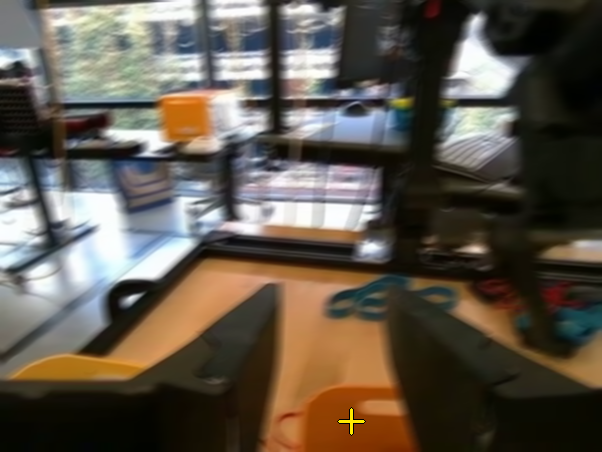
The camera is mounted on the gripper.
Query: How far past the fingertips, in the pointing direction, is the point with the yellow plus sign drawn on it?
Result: The point with the yellow plus sign drawn on it: 164 millimeters.
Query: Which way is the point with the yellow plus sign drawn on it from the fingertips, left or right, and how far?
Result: Roughly 33 millimeters right for the point with the yellow plus sign drawn on it.
